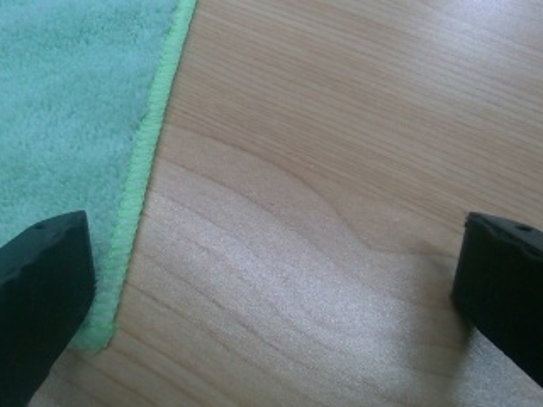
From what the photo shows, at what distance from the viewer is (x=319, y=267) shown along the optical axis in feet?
0.333

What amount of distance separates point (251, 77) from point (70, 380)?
0.105m

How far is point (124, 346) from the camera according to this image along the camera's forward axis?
8.9cm

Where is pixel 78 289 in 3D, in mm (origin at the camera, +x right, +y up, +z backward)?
(-41, -18, -75)

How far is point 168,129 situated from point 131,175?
0.064ft

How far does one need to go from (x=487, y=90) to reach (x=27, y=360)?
15.0 centimetres

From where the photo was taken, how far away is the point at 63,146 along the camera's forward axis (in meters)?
0.111

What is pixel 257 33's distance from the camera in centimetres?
13.7

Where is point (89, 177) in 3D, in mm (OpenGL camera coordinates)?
(-55, 8, -107)

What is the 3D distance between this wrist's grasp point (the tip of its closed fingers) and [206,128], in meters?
0.037

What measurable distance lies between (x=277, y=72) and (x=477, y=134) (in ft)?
0.224

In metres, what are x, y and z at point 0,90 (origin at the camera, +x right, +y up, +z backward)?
(-0.092, 0.039, -0.118)

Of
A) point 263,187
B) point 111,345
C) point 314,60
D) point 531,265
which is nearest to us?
point 531,265

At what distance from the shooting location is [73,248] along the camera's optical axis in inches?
2.88

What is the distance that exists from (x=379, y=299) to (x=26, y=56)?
142 mm

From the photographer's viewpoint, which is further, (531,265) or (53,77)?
(53,77)

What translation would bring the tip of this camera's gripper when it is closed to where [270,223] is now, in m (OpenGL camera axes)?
(0.000, 0.001, 0.007)

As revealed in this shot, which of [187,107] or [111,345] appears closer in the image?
[111,345]

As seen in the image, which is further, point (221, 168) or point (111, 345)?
point (221, 168)

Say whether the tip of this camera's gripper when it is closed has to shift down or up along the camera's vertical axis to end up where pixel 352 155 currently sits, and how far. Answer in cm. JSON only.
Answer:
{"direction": "up", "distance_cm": 2.1}

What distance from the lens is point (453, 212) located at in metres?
0.111

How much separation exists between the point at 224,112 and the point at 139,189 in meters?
0.037

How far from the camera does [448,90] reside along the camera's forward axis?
0.427ft

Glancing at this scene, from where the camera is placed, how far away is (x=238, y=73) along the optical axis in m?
0.128

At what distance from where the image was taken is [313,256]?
102mm

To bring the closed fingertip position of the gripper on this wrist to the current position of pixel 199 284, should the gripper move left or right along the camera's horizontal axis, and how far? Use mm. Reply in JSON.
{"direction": "left", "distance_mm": 18}

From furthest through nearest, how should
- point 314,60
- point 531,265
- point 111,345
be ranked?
point 314,60 > point 111,345 > point 531,265
